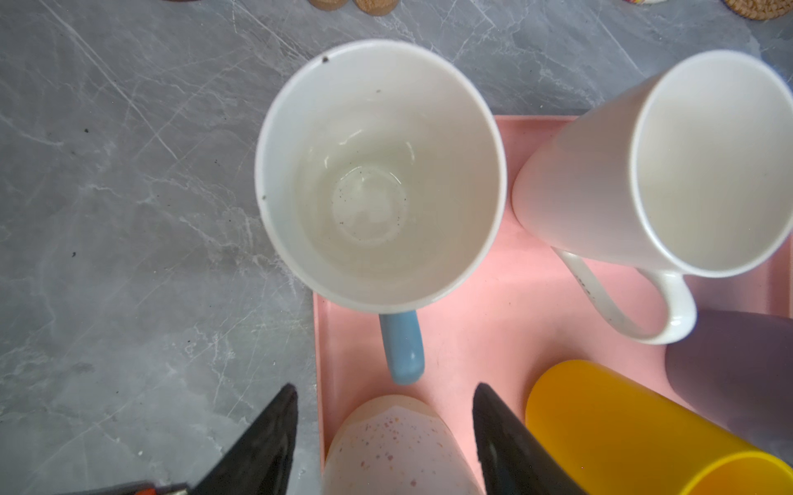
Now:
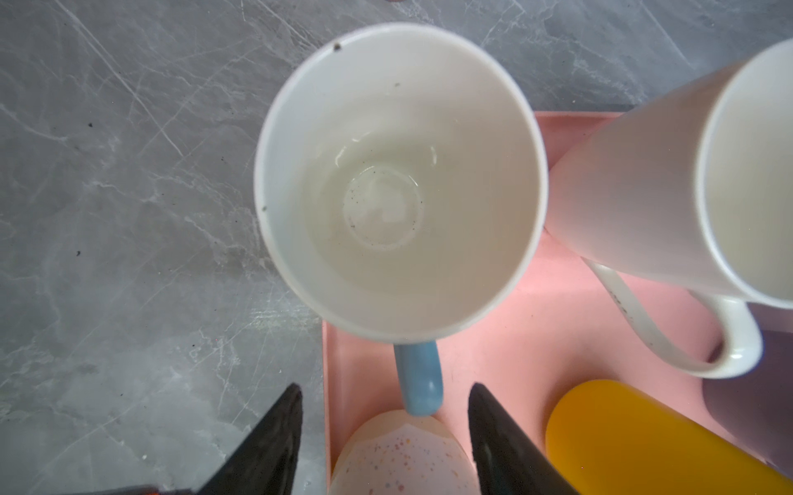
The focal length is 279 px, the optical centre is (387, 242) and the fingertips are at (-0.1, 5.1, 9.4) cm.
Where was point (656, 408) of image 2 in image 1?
[626, 384]
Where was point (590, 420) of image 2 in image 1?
[564, 395]
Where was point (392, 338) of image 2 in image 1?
[379, 308]
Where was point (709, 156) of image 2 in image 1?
[640, 151]
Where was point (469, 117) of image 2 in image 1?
[442, 120]
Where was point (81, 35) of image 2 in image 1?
[78, 45]
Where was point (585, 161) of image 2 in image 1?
[550, 159]
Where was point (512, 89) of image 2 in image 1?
[475, 96]
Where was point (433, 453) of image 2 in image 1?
[419, 428]
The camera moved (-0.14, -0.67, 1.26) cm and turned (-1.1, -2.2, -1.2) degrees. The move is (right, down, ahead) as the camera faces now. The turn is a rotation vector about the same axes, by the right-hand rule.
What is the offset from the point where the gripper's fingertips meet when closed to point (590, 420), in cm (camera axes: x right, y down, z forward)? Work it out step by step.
Same point in image 1: (564, 395)
Lens distortion: small
Corrected for the turn = (564, 395) rotated by (1.1, 2.2, 1.2) degrees = (574, 396)
Shift in y = 396 - 420 = -24 px
Pixels from centre = 396 - 242 = 154 px
Depth = (focal length · move down - pixels from centre · move ahead) / shift = (279 · (-0.67) - 154 · 1.26) / (-24) = (-186.93 - 194.04) / (-24) = -380.97 / (-24) = 15.9 cm
Right of the camera ≈ 11.6 cm
Down from the camera ≈ 9.5 cm
Offset = (right, down, depth) - fingertips = (11.6, 9.5, 15.9) - (-0.1, 5.1, 9.4) = (11.7, 4.4, 6.5) cm
If I closed now, would that point be between the fingertips? no
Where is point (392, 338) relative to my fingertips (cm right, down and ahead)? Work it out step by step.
Same point in image 1: (379, 308)
Lens distortion: small
Corrected for the turn = (379, 308) rotated by (1.1, 2.2, 1.2) degrees = (388, 302)
Shift in y = 302 - 338 = -36 px
Pixels from centre = 302 - 242 = 60 px
Depth = (focal length · move down - pixels from centre · move ahead) / shift = (279 · (-0.67) - 60 · 1.26) / (-36) = (-186.93 - 75.6) / (-36) = -262.53 / (-36) = 7.3 cm
Right of the camera ≈ 0.2 cm
Down from the camera ≈ 2.3 cm
Offset = (right, down, depth) - fingertips = (0.2, 2.3, 7.3) - (-0.1, 5.1, 9.4) = (0.3, -2.8, -2.1) cm
If I closed now, would that point be between the fingertips? no
